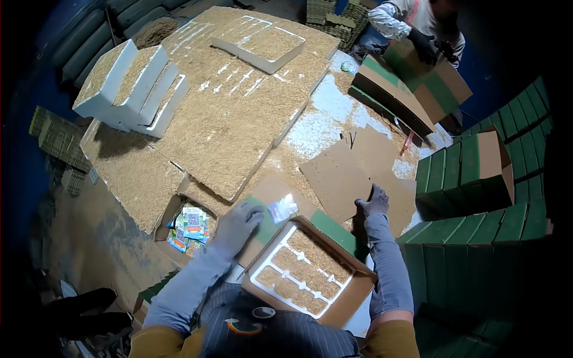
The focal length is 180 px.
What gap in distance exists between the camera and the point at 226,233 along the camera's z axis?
0.350 metres

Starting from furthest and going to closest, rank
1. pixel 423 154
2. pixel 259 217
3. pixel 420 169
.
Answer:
1. pixel 423 154
2. pixel 420 169
3. pixel 259 217

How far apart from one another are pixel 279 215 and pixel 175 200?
1.008 feet

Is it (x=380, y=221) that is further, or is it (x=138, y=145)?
(x=138, y=145)

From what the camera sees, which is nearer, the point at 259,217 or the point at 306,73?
the point at 259,217

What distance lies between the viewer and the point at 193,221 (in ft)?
1.583

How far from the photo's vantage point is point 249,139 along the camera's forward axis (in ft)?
1.841

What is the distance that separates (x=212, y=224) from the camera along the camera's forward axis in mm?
502

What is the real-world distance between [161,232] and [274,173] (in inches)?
16.21

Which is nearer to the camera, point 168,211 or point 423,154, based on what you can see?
point 168,211

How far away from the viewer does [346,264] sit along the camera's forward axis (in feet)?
1.410

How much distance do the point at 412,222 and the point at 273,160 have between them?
0.642 metres

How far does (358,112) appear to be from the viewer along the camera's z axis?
707 mm

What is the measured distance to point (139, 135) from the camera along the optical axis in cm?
53.8

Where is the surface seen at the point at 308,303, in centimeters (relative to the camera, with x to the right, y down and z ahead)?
(7.9, 33.0, 38.8)

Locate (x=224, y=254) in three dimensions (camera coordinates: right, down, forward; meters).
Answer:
(-0.106, 0.154, 0.329)

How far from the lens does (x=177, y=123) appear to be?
0.556 meters

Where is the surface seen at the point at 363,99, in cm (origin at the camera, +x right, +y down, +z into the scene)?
(38.2, -34.7, 71.3)

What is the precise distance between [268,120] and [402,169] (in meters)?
0.600

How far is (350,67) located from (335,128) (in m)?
0.399

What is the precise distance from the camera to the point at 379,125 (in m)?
0.700

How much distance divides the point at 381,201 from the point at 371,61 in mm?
632

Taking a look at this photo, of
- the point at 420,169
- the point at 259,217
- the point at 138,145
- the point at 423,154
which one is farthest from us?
the point at 423,154
